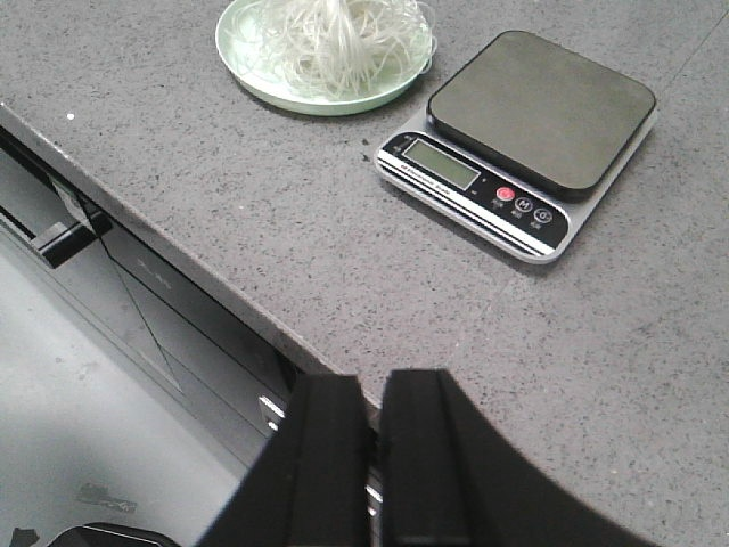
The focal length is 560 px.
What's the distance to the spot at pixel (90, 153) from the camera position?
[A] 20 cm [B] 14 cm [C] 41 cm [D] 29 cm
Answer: C
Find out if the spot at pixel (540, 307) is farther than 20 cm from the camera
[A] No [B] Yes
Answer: B
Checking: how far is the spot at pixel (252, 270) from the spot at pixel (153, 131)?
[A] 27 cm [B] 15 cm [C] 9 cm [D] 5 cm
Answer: B
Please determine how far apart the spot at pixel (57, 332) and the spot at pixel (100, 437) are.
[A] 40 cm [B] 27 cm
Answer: B
